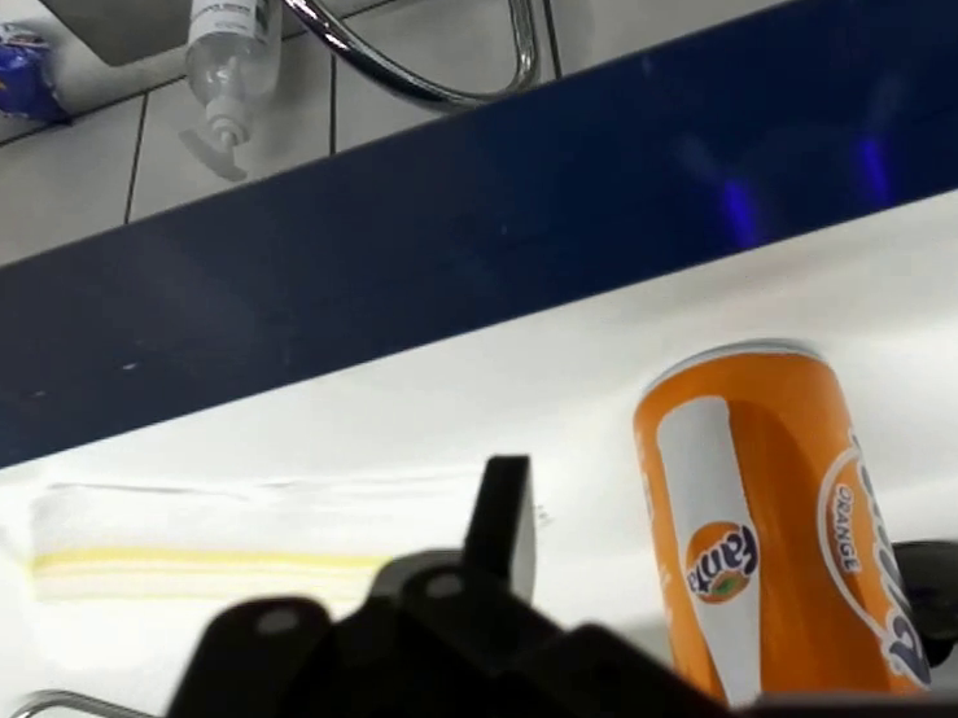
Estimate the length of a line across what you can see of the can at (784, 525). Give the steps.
Physical span ~ 5.4 cm
Edge pixels: (654, 548), (877, 509)
Apparent span = sqrt((877 - 654)**2 + (548 - 509)**2) = 226 px
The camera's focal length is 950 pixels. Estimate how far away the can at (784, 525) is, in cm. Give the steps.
Depth = focal length * physical span / apparent span = 950 * 5.4 / 226 = 22.7 cm
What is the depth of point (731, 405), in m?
0.227
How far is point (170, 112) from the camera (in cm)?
89.7
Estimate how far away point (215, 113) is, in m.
0.732
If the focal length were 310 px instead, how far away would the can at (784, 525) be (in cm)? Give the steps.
Depth = focal length * physical span / apparent span = 310 * 5.4 / 226 = 7.4 cm
